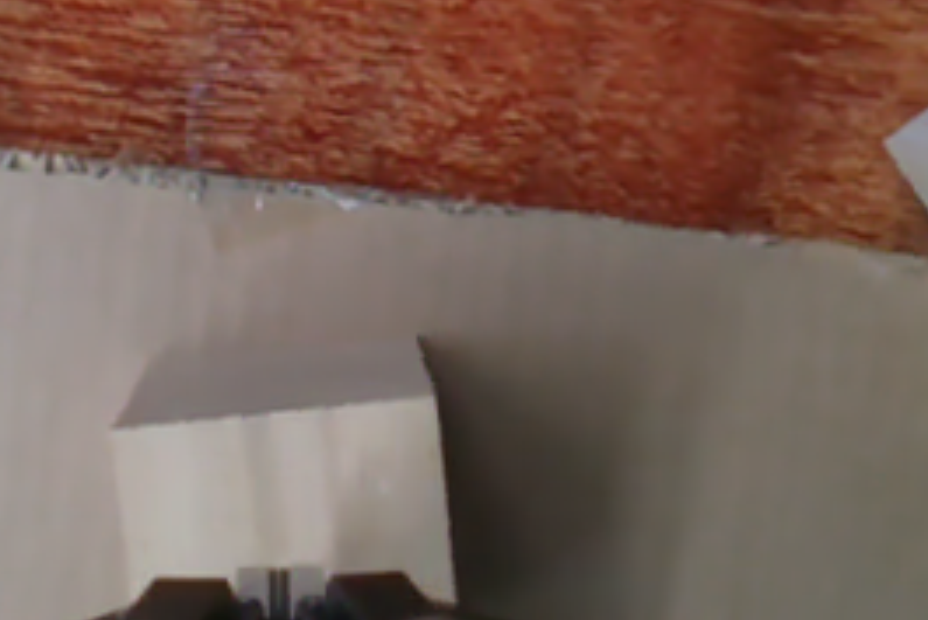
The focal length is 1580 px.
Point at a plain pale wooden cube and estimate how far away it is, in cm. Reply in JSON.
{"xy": [278, 457], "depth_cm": 28.0}
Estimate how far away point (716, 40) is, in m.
0.340
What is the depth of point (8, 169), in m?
0.337
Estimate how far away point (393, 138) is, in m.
0.342
